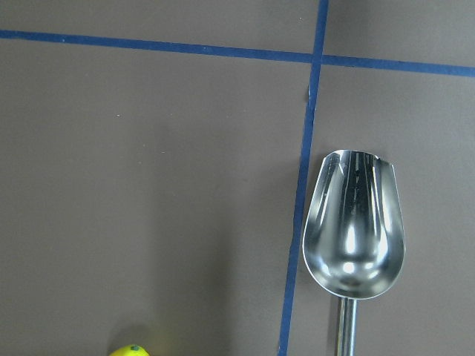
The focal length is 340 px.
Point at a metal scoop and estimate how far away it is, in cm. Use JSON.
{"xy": [353, 233], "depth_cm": 35.2}
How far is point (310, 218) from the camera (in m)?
0.349
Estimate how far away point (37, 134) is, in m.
0.399
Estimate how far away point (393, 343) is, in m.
0.376
